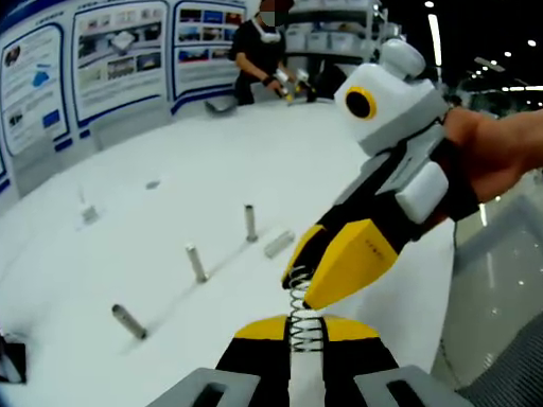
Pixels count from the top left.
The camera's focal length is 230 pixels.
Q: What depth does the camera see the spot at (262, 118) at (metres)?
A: 0.983 metres
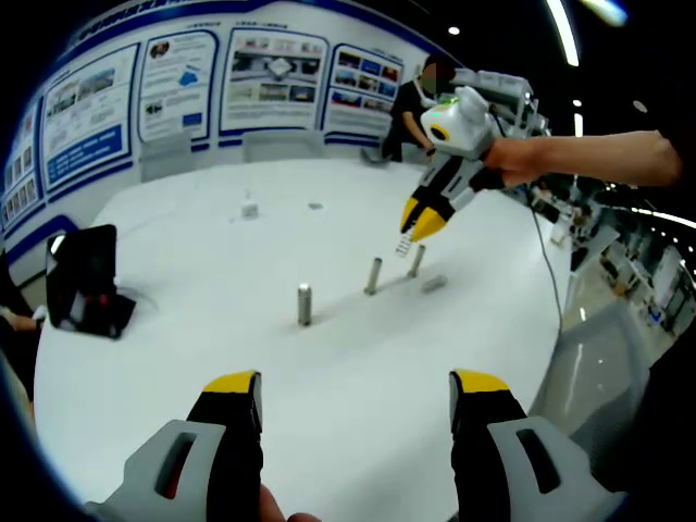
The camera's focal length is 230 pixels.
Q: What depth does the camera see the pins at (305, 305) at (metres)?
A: 0.246 metres
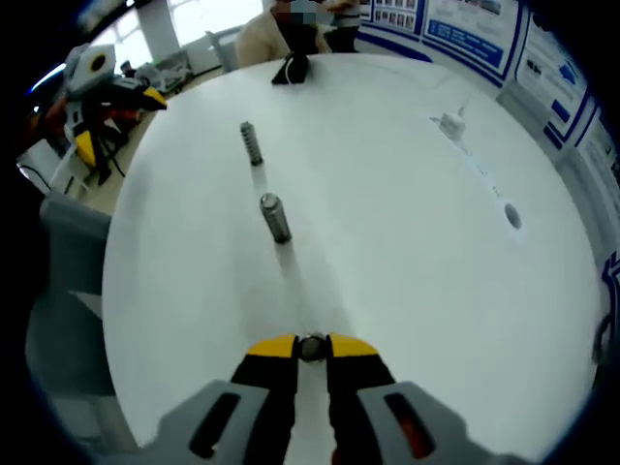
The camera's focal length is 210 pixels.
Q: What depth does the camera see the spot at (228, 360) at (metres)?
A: 0.138 metres
